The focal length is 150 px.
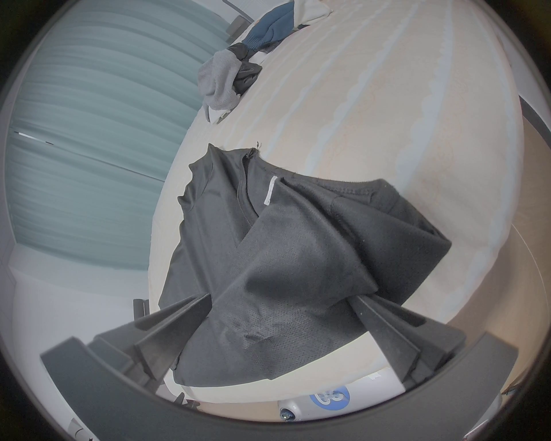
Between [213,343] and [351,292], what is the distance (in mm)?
200

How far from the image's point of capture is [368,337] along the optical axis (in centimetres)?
7.3

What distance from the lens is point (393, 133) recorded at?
84 millimetres

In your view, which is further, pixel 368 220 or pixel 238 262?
pixel 238 262

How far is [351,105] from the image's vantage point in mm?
111

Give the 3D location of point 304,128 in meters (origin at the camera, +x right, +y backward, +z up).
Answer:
(0.032, -0.146, 0.101)

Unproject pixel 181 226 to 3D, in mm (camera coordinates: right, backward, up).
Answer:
(-218, -311, -13)

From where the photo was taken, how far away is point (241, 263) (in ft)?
0.45

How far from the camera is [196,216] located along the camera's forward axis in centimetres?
28.0

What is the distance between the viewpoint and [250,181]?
0.18m

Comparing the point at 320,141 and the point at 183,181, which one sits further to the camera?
the point at 183,181

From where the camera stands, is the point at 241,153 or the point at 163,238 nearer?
the point at 241,153

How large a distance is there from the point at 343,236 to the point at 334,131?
9.9cm

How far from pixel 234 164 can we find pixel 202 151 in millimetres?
265

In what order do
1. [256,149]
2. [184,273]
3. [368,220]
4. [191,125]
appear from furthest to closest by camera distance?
[191,125] > [184,273] > [256,149] > [368,220]

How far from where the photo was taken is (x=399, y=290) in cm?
6.5

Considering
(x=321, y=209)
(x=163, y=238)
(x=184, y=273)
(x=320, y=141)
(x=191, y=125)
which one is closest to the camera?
(x=321, y=209)

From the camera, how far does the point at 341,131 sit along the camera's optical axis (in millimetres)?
115

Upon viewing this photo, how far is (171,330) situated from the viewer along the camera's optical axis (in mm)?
50

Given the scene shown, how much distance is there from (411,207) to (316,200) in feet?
0.21

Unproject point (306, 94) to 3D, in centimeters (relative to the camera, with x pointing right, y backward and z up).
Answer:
(4.0, -15.6, 16.3)

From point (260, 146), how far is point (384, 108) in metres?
0.15

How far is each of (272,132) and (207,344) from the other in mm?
324
